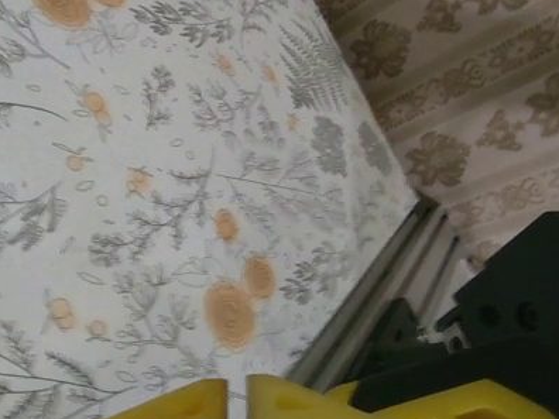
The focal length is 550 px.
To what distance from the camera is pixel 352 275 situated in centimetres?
44.0

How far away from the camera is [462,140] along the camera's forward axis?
62.3 cm

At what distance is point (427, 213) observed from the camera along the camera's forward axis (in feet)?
2.027

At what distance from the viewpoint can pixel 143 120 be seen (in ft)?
1.026

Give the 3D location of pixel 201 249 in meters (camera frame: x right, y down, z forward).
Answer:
(-0.045, 0.023, 0.313)

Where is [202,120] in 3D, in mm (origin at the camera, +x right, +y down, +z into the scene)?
(-51, -58, 358)

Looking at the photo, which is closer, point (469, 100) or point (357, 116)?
point (357, 116)

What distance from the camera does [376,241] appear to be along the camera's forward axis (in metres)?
0.494

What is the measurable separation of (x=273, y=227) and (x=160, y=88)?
120 millimetres

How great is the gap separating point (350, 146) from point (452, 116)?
160 mm

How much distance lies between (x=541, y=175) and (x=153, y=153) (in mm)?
451

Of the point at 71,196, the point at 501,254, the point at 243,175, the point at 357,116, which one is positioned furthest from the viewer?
the point at 357,116

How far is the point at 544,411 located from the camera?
0.340ft

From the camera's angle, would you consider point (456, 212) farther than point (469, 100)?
Yes

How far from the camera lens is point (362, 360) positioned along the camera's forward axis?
1.295ft

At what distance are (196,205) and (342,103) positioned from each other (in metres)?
0.266

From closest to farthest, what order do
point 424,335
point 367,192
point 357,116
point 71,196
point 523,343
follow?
point 523,343
point 71,196
point 424,335
point 367,192
point 357,116

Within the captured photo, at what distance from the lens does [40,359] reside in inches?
8.47

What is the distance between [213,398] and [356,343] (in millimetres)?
342

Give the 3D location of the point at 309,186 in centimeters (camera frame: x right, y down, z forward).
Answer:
(2.3, -1.8, 43.7)

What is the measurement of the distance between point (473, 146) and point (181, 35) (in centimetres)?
37.5

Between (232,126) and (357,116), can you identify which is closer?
(232,126)

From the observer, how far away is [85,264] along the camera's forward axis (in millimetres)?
248
